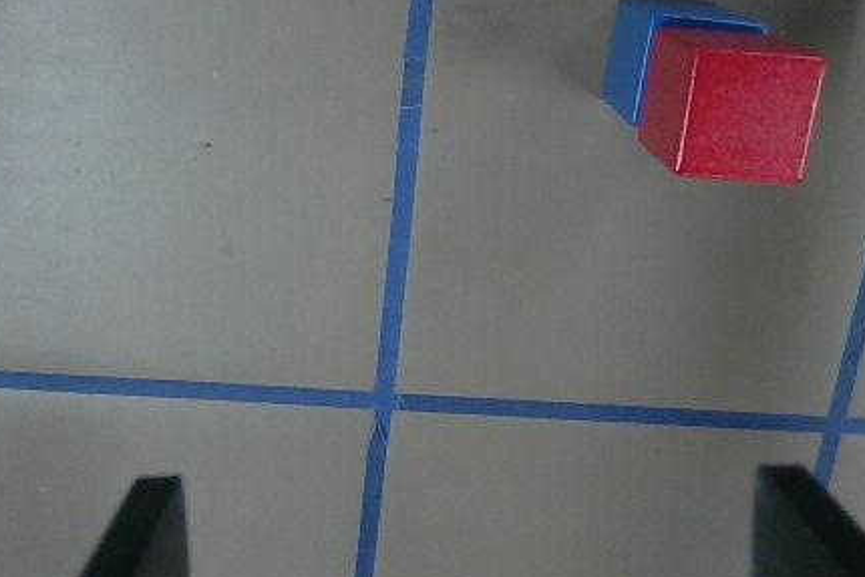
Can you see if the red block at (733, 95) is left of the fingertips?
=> no
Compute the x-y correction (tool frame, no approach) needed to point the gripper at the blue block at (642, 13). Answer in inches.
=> 3.6 right, 3.6 up
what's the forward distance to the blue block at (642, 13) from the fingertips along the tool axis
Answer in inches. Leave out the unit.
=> 9.6
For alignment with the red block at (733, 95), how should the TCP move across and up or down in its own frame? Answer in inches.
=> 4.3 right, 2.3 up
